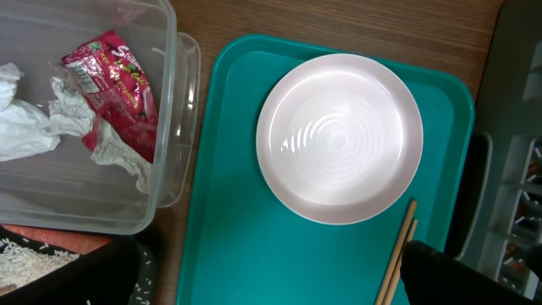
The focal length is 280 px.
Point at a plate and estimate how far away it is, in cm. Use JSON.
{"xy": [340, 131], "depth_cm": 31.6}
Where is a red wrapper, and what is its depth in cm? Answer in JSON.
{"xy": [102, 66], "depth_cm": 27.0}
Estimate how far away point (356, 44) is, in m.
0.316
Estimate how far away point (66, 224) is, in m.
0.210
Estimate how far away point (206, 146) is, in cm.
30.5
